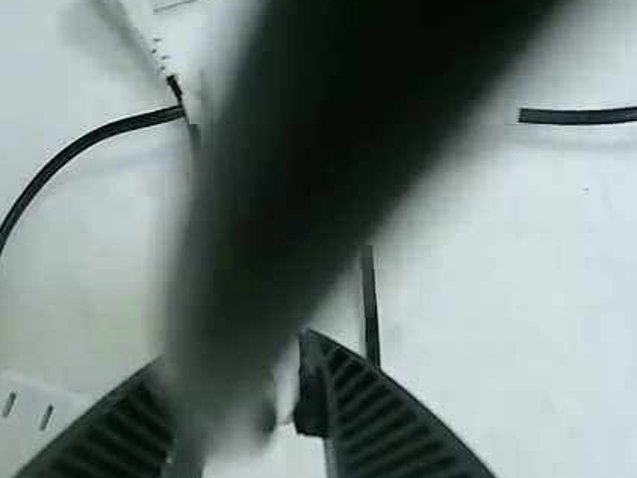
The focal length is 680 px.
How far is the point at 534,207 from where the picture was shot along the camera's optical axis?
0.758 feet

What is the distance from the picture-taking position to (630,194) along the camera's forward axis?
0.232 m

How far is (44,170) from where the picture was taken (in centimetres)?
23.6

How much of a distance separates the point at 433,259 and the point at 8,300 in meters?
0.139

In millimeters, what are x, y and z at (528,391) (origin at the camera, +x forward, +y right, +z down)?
(209, 64, 46)

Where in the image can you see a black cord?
(559,117)

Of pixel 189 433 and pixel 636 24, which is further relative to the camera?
pixel 636 24

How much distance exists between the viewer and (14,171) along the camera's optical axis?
23.7cm

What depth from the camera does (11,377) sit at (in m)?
0.211

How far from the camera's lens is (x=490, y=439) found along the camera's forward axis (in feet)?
0.667

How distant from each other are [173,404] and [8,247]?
14.8cm

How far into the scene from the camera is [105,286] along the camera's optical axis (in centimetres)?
22.1

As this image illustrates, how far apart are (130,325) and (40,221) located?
50 millimetres

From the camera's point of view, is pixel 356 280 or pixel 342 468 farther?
pixel 356 280

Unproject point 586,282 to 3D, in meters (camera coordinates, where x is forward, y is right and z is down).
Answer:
(0.221, 0.086, 0.014)

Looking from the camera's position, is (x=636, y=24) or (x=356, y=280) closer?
(x=356, y=280)

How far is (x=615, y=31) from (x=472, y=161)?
0.254ft

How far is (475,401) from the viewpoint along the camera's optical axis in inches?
8.18
